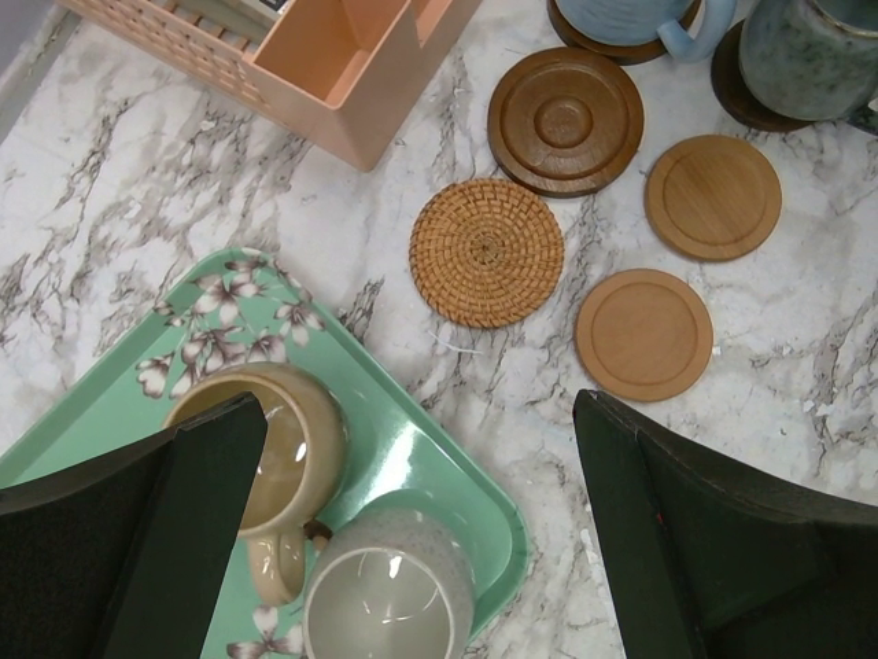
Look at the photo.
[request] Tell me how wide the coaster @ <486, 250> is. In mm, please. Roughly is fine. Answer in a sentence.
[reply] The width across the coaster @ <486, 250> works out to 106 mm.
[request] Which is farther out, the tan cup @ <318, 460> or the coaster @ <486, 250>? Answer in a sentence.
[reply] Given the tan cup @ <318, 460> and the coaster @ <486, 250>, the farther one from the lens is the coaster.
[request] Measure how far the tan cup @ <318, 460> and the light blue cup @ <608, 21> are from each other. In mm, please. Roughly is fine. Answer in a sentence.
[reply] Taking depth into account, the tan cup @ <318, 460> and the light blue cup @ <608, 21> are 338 mm apart.
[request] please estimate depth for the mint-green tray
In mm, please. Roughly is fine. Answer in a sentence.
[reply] Relative to the camera, the mint-green tray sits at a depth of 384 mm.
